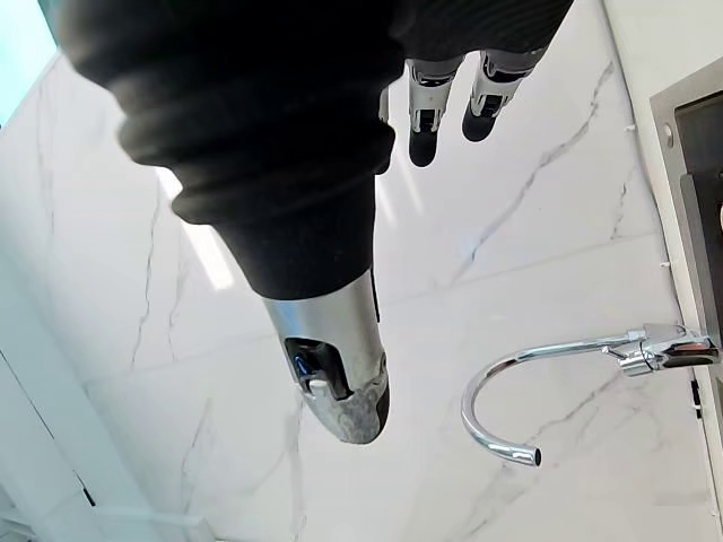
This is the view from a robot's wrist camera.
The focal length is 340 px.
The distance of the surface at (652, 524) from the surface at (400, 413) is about 42.4 cm.
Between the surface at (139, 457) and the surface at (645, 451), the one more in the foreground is the surface at (645, 451).
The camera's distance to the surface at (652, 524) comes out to 52.4 cm.
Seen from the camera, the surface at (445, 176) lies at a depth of 52.2 cm.
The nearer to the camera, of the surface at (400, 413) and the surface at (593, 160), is the surface at (593, 160).
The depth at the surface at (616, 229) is 45.7 cm.
